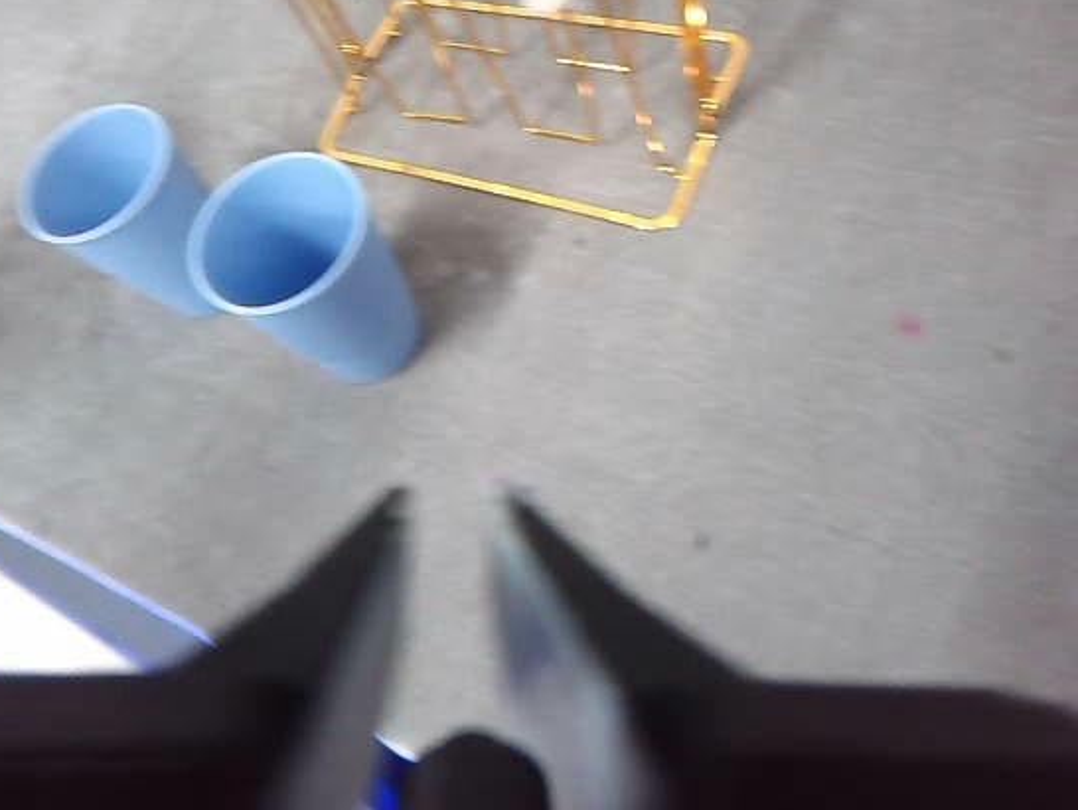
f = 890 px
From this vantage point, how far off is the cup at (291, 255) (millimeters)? Roughly 445 millimeters from the viewpoint.
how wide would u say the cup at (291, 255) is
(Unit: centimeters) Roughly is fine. About 8 centimeters across.
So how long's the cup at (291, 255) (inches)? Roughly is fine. Roughly 4 inches.
